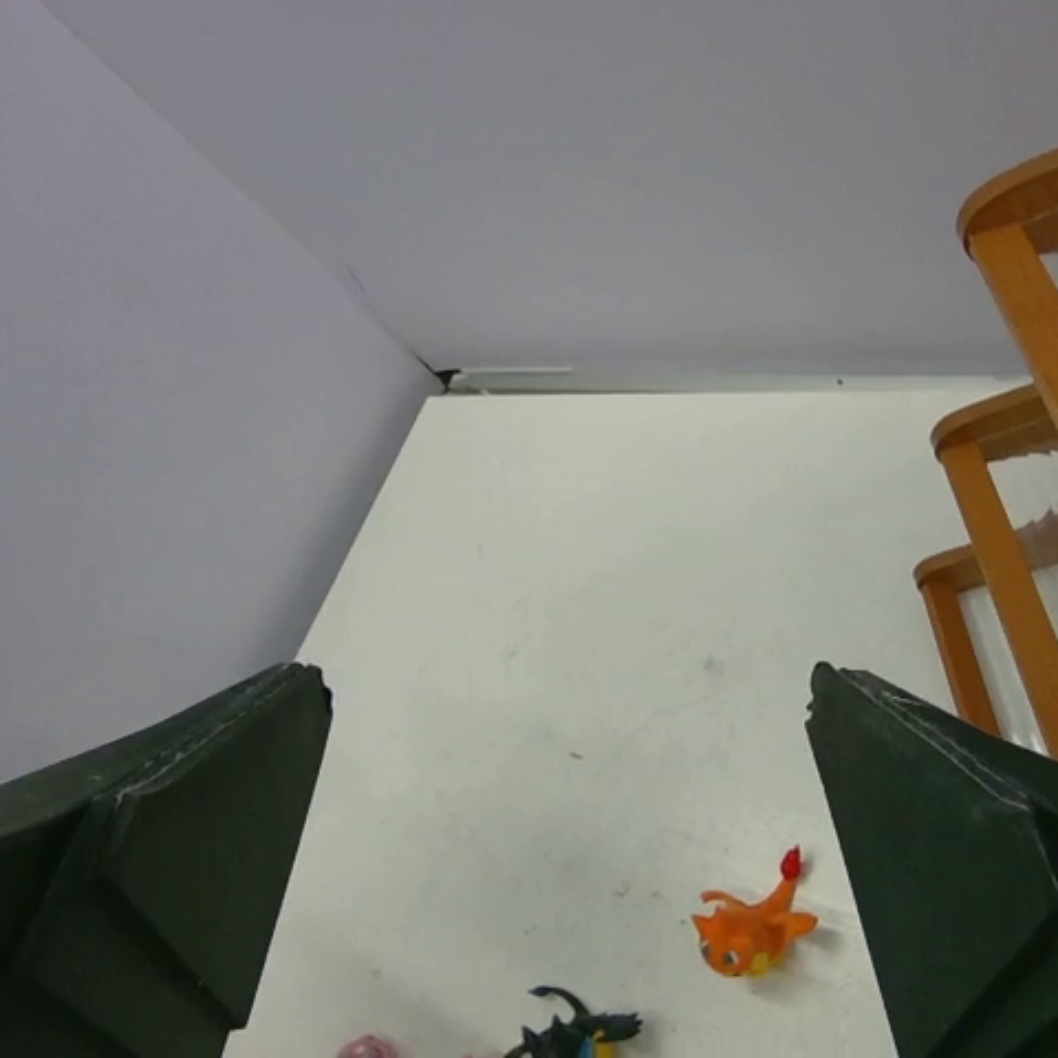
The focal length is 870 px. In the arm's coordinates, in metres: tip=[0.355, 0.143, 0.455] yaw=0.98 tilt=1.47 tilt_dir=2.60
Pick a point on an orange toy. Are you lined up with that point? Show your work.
Orange toy: at (757, 929)
Where the gripper would land if it went straight down: (974, 953)
Gap right in the picture ≈ -0.110 m
Gap up in the picture ≈ 0.017 m
Picture right, in the arm's axes = (cos(yaw), sin(yaw)) = (cos(0.98), sin(0.98)) = (0.557, 0.830)
Picture up, in the arm's axes = (-sin(yaw), cos(yaw)) = (-0.830, 0.557)
Move = gap right * picture right + gap up * picture up = -0.110 * (0.557, 0.830) + 0.017 * (-0.830, 0.557) = (-0.075, -0.082) m
Target = tip + move = (0.355, 0.143) + (-0.075, -0.082) = (0.280, 0.061) m
Distance to move = sqrt((-0.075)^2 + (-0.082)^2) = 0.111 m
Lined up (within 0.02 m)? 0.111 >= 0.02, so no
